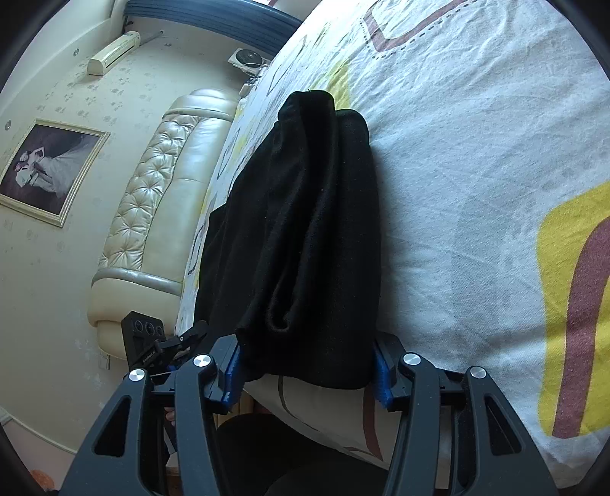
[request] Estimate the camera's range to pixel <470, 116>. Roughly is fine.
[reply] Approx. 8 cm
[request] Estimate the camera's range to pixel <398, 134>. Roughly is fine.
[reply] Approx. 12 cm
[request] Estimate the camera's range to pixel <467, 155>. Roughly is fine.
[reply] Approx. 8 cm
